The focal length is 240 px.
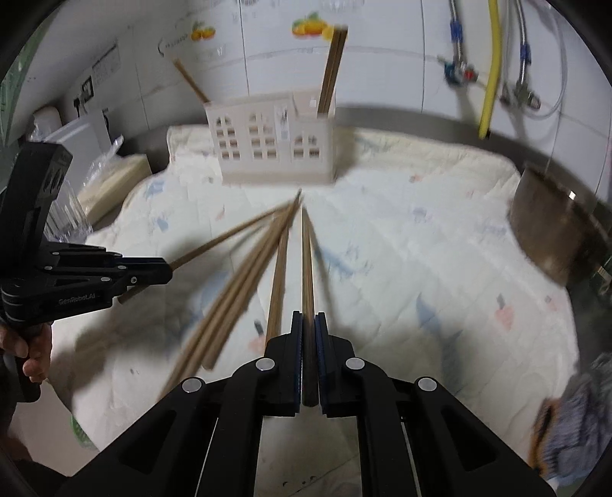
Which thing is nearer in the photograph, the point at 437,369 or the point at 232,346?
the point at 437,369

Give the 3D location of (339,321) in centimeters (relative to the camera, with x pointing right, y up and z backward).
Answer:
(2.6, -4.6, -17.3)

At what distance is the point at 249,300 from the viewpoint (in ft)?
0.631

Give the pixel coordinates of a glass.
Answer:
[65,218]

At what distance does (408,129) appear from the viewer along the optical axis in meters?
0.332

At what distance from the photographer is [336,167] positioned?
1.242ft

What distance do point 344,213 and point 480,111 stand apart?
1.132 ft

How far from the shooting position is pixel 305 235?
247 millimetres

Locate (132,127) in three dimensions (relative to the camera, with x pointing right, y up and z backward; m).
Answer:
(-0.505, 0.386, -0.465)

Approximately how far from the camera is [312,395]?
103 mm

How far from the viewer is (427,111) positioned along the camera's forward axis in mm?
316

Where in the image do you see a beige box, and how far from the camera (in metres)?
(111, 184), 0.383 metres

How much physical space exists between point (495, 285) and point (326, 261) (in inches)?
7.04

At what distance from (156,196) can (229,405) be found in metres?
0.434

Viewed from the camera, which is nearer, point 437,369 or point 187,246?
point 437,369

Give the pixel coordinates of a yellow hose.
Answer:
(495,65)

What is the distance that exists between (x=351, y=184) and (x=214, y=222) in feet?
0.673

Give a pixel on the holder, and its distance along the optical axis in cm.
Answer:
(275,145), 30.2 cm

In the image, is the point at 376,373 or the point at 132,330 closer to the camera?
the point at 376,373

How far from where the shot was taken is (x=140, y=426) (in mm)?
43

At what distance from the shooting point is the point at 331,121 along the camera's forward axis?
27.1 centimetres
